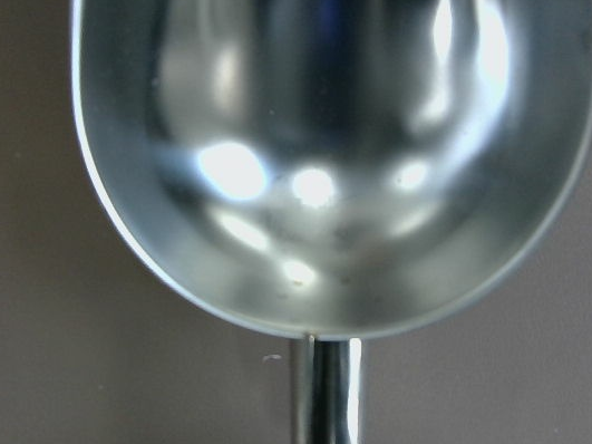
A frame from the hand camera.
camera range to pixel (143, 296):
6.3 inches.
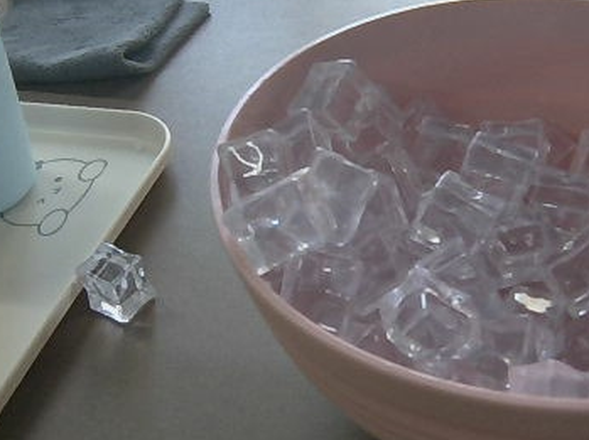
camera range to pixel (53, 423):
11.8 inches.
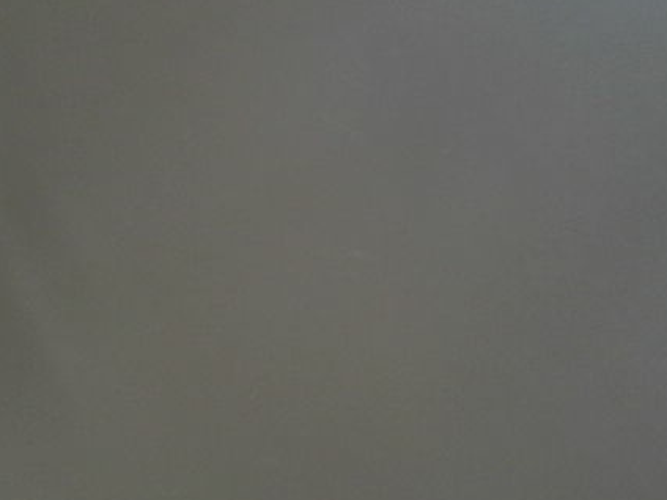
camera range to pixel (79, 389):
12.7 inches.
